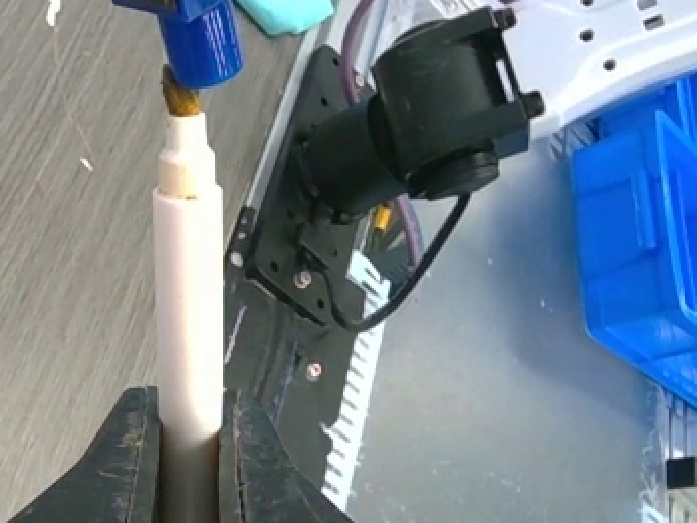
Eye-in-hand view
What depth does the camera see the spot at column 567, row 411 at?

724 mm

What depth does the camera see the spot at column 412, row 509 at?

545 mm

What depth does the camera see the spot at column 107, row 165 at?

443 mm

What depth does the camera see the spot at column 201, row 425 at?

115 mm

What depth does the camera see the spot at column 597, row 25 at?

456 mm

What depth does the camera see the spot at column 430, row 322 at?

618 mm

